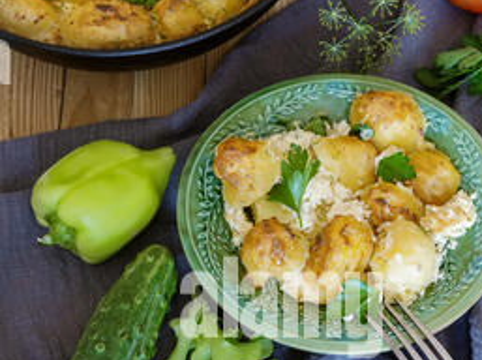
Q1. Give an estimate of the distance between the green bell pepper @ (102, 197) and the green ceramic plate @ (336, 105). Roughly is fine. Answer in a sentence.
A1. The direct distance between the green bell pepper @ (102, 197) and the green ceramic plate @ (336, 105) works out to 174 mm.

Q2. How far off is the green ceramic plate from whoever took this picture? Roughly is fine. Answer in a sentence.
A2. The photo places the green ceramic plate at a depth of 944 mm.

Q3. Work out how far the green bell pepper is from the camera's viewpoint. Roughly is fine. Answer in a sentence.
A3. Along the camera's viewing axis, the green bell pepper is 905 mm out.

Q4. How far away does the spot at pixel (419, 139) sit from the point where this was shot? Roughly is fine. Answer in a sentence.
A4. The depth at the spot at pixel (419, 139) is 912 mm.

Q5. Give me the direct distance from the spot at pixel (419, 139) to the spot at pixel (469, 169). Roughly is fine. Answer in a sentence.
A5. Between the spot at pixel (419, 139) and the spot at pixel (469, 169), the distance is 41 mm.

Q6. Could you estimate how far the spot at pixel (55, 195) is from the camera? Roughly is fine. Answer in a sentence.
A6. From the look of it, the spot at pixel (55, 195) is 904 mm from the camera.

Q7. I'm checking: the spot at pixel (445, 83) further than 500 mm from the camera?
A7. Yes

